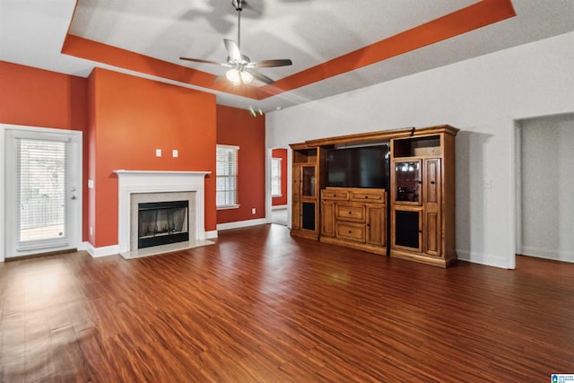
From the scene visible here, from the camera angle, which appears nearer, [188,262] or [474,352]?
[474,352]

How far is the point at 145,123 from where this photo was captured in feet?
16.3

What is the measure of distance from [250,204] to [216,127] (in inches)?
86.5

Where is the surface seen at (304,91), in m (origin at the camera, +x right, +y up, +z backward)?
(0.36, 2.07, -5.79)

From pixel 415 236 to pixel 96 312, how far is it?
4.16m

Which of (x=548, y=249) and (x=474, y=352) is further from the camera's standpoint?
(x=548, y=249)

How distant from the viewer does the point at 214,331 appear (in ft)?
7.60

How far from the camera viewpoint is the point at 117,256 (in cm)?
457

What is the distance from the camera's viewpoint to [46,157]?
15.2 ft

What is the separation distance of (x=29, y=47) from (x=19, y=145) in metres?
1.55

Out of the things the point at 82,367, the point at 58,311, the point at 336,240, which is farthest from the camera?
the point at 336,240

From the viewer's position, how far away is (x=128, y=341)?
85.6 inches

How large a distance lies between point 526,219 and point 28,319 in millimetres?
6691

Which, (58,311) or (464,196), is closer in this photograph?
(58,311)

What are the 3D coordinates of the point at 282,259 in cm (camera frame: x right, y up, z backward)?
(-6, -106, -436)

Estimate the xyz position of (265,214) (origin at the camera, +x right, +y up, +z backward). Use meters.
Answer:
(-0.60, -0.66, -7.91)

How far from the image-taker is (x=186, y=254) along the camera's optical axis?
4.68 m

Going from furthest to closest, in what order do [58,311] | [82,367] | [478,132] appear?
1. [478,132]
2. [58,311]
3. [82,367]

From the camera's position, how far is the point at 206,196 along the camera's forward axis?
593cm

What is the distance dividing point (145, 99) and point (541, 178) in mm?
6761

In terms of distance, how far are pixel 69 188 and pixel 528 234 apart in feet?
25.7

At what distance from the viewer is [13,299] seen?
2.93 meters

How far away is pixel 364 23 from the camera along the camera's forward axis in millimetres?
3691
